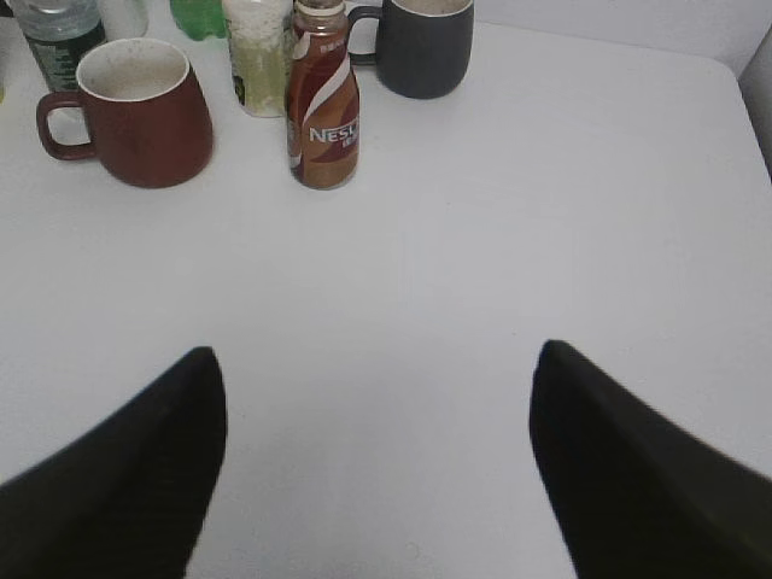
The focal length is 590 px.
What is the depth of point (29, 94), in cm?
52.2
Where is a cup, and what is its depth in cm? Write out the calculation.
Position in the image: (140, 141)
Edge pixels: (110, 171), (155, 40)
Span in pixels = √((155 - 110)² + (171 - 40)²) = 139 px
True span ≈ 10.4 cm
Distance = focal length × true span / span in pixels = 590 × 10.4 / 139 = 44.1 cm
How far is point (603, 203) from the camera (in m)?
0.488
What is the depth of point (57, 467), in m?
0.076
